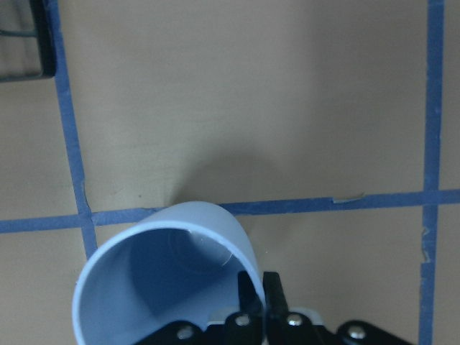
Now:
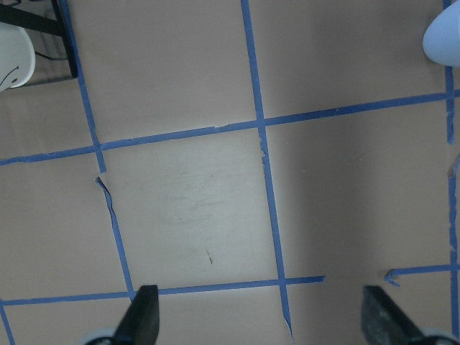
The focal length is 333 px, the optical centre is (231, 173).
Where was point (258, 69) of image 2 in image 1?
[442, 90]
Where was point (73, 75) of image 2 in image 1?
[47, 73]
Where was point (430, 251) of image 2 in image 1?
out of view
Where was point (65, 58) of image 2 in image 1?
[32, 34]
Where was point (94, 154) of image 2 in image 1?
[78, 231]
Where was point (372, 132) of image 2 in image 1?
out of view
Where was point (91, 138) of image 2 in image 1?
[75, 200]
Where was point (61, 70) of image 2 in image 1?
[22, 60]
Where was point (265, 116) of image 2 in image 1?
[442, 187]
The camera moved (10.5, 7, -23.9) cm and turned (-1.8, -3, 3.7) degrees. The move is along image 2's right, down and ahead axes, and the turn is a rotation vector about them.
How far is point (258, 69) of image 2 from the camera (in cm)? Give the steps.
Same point in image 1: (442, 90)
Lens distortion: small
Corrected for the turn = (442, 90) rotated by (1.8, 3, -3.7) degrees = (463, 61)
Parallax in x = 463 - 258 = 205 px
Pixels from centre = 463 - 231 = 232 px
Depth = (focal length * move right - pixels from centre * move ahead) / parallax = (333 * 10.5 - 232 * (-23.9)) / 205 = (3496.5 - (-5544.8)) / 205 = 9041.3 / 205 = 44.1 cm
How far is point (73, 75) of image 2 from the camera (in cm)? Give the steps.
Same point in image 1: (47, 73)
Lens distortion: small
Corrected for the turn = (47, 73) rotated by (1.8, 3, -3.7) degrees = (61, 76)
Parallax in x = 61 - 73 = -12 px
Pixels from centre = 61 - 231 = -170 px
Depth = (focal length * move right - pixels from centre * move ahead) / parallax = (333 * 10.5 - (-170) * (-23.9)) / (-12) = (3496.5 - 4063) / (-12) = -566.5 / (-12) = 47.2 cm
